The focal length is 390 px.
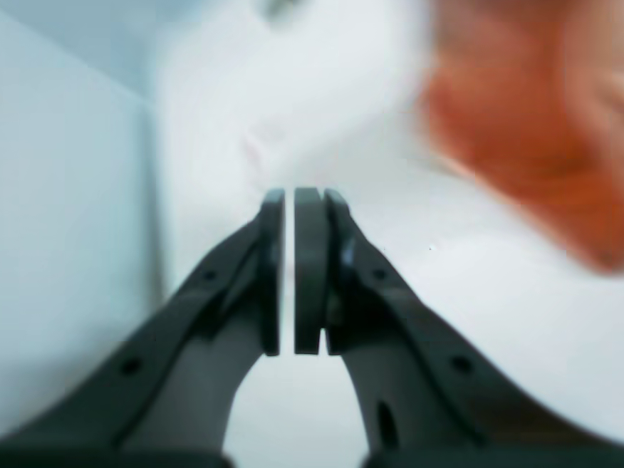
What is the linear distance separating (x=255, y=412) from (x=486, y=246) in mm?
231

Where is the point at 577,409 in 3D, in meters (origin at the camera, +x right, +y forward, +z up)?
(0.154, 0.227, -0.102)

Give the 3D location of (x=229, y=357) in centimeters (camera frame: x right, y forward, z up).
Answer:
(-1.8, 8.3, -2.7)

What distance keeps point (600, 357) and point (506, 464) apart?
0.242 m

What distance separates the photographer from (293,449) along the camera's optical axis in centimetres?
30.6

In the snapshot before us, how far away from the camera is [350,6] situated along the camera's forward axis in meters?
0.383

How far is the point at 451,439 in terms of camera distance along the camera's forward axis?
5.5 cm

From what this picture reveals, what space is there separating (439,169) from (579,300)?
128 mm

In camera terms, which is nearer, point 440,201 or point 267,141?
point 440,201

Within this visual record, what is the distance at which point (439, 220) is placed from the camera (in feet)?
0.966

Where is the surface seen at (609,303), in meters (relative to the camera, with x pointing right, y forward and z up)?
(0.173, 0.229, -0.041)

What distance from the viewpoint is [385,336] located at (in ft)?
0.250

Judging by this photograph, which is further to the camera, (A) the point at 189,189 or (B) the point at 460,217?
(A) the point at 189,189

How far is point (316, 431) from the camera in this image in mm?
302

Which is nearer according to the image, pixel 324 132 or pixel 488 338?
pixel 488 338

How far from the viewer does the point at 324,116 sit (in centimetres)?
37.4

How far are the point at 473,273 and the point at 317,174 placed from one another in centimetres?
16.1

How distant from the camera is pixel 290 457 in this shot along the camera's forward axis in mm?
306

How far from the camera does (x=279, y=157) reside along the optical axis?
392 millimetres

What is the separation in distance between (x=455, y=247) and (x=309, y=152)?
0.539 ft

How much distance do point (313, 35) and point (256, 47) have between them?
0.084 metres
